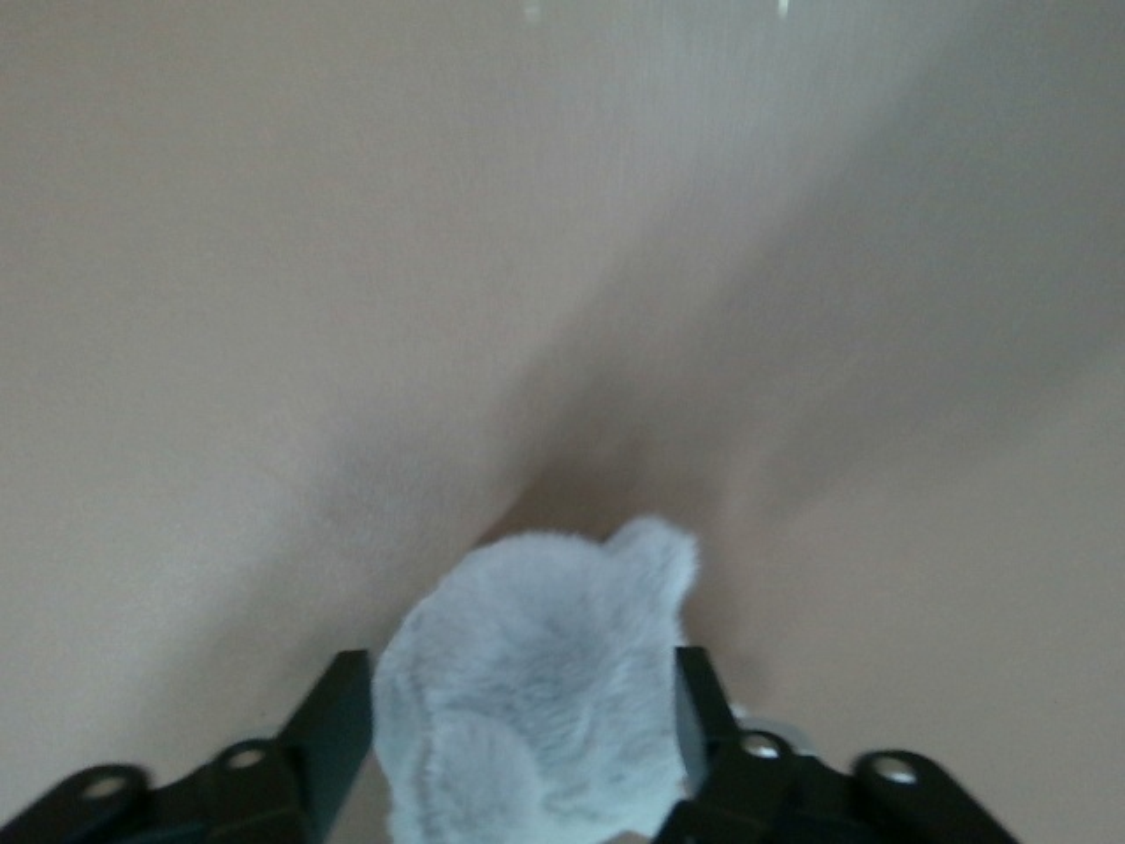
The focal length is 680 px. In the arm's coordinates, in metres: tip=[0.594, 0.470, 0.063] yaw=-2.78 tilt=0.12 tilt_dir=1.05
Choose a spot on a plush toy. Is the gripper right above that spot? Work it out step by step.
Plush toy: at (524, 720)
Where the gripper would land: (522, 672)
Gap right in the picture ≈ 0.002 m
Gap up in the picture ≈ -0.007 m
Picture right, in the arm's axes = (cos(yaw), sin(yaw)) = (cos(-2.78), sin(-2.78)) = (-0.935, -0.354)
Picture up, in the arm's axes = (-sin(yaw), cos(yaw)) = (0.354, -0.935)
Move = gap right × picture right + gap up × picture up = 0.002 × (-0.935, -0.354) + (-0.007) × (0.354, -0.935) = (-0.004, 0.006) m
Target = tip + move = (0.594, 0.470) + (-0.004, 0.006) = (0.590, 0.476) m
Distance to move = √((-0.004)² + 0.006²) = 0.007 m
Lined up (within 0.02 m)? 0.007 < 0.02, so yes
